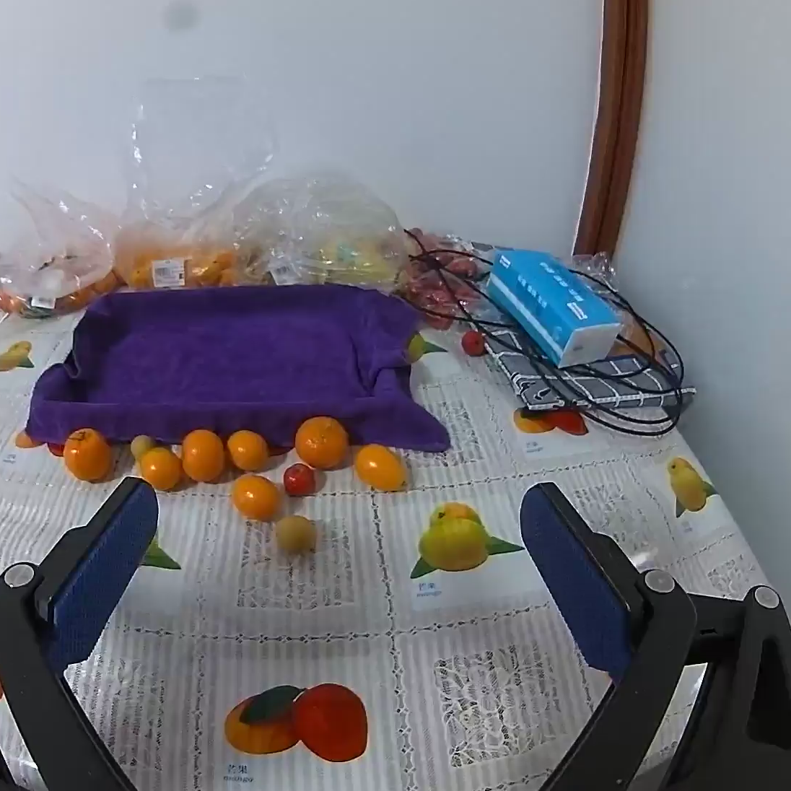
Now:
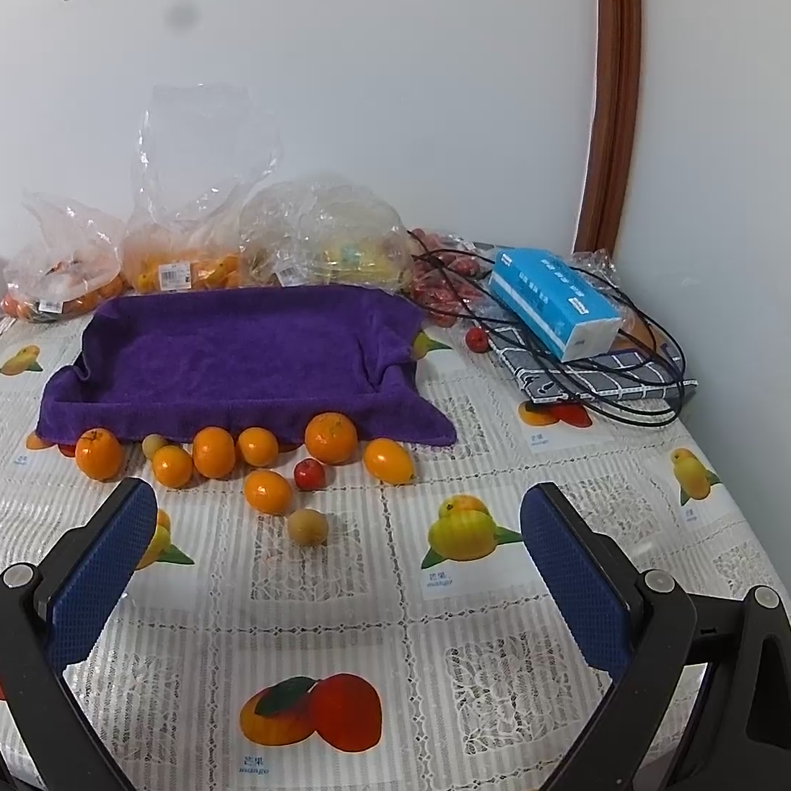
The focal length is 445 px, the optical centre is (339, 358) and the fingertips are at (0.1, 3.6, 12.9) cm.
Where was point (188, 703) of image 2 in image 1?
[173, 709]
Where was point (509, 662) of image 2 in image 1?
[497, 675]
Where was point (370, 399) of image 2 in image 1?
[363, 403]
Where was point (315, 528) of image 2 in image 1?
[303, 535]
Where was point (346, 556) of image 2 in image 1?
[335, 563]
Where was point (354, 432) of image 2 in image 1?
[345, 437]
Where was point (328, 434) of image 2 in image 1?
[319, 439]
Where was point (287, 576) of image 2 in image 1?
[274, 583]
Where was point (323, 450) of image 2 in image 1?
[313, 455]
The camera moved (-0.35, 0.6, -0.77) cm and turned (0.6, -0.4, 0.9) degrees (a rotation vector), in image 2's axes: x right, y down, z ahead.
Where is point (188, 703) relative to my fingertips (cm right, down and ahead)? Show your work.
Same point in image 1: (173, 709)
Lens distortion: too large to triangulate
Depth by eye ≈ 19.8 cm
Right of the camera ≈ -9.1 cm
Down from the camera ≈ 20.9 cm
From the fingertips = (right, down, depth) - fingertips = (-9.1, 20.9, 19.8) - (0.1, 3.6, 12.9) = (-9.2, 17.3, 6.9) cm
Would the fingertips close on that exact spot? no
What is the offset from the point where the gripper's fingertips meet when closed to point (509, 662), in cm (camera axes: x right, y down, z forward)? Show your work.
Same point in image 1: (497, 675)
Lens distortion: too large to triangulate
Depth by eye ≈ 21.6 cm
Right of the camera ≈ 10.6 cm
Down from the camera ≈ 19.1 cm
From the fingertips = (right, down, depth) - fingertips = (10.6, 19.1, 21.6) - (0.1, 3.6, 12.9) = (10.5, 15.5, 8.7) cm
Would the fingertips close on that exact spot? no
